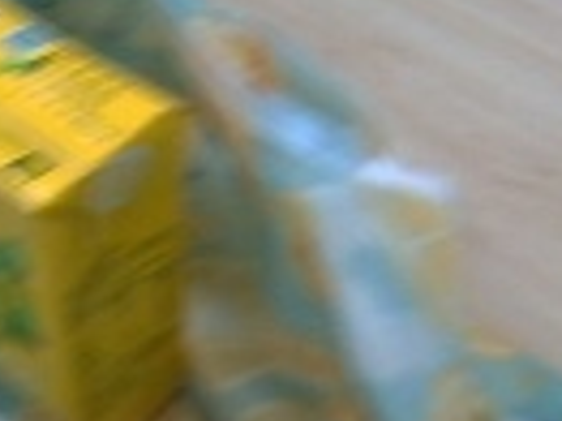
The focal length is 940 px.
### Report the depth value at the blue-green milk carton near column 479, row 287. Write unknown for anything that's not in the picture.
unknown

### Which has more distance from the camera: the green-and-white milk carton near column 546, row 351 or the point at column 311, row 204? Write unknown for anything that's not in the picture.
unknown

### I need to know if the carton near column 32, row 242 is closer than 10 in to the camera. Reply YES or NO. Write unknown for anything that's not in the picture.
YES

